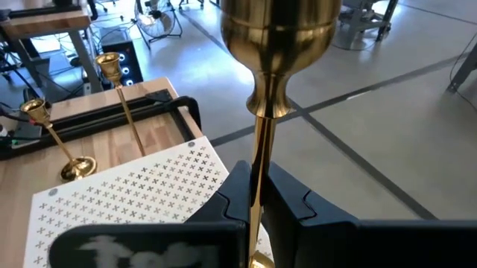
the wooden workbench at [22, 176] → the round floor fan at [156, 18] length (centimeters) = 306.0
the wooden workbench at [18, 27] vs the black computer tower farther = black computer tower
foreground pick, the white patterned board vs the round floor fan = white patterned board
